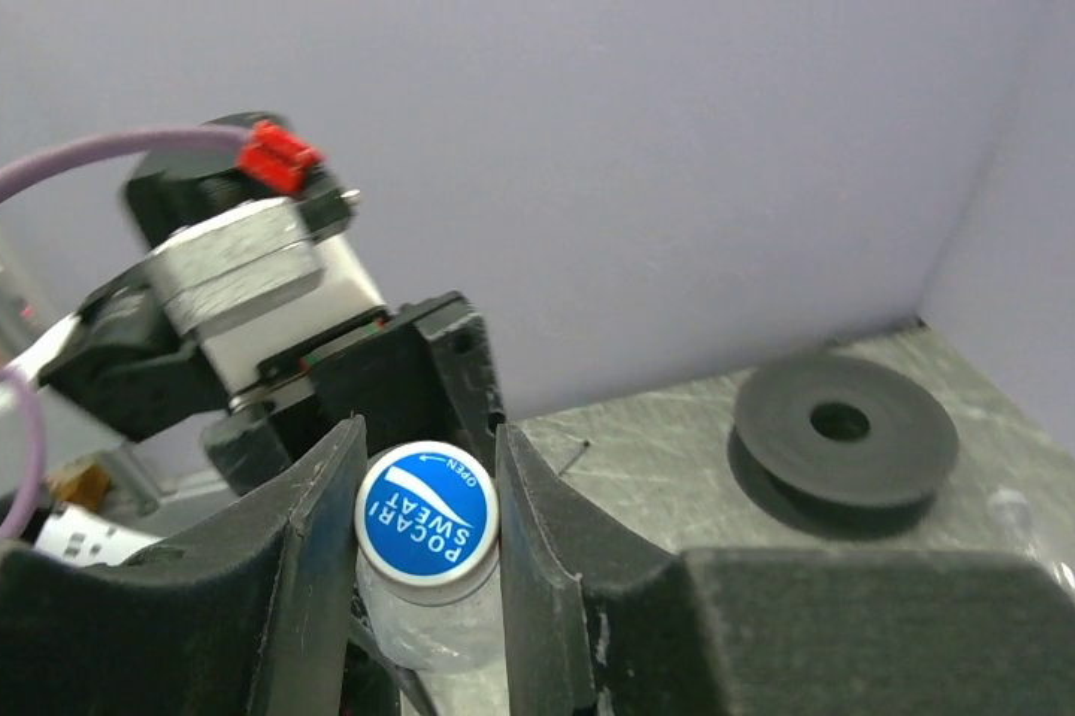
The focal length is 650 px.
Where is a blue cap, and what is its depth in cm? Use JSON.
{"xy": [427, 515], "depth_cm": 12.4}
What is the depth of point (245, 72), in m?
0.536
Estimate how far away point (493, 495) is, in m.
0.128
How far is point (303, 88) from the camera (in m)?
0.549
